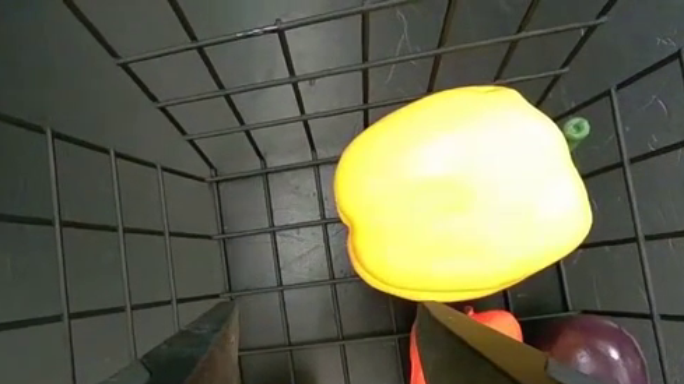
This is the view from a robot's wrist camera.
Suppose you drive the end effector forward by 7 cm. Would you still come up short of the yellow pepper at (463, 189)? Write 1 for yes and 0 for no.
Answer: 0
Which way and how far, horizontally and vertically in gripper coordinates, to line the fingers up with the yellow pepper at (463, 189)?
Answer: The gripper should go 4.0 cm right and 2.4 cm up.
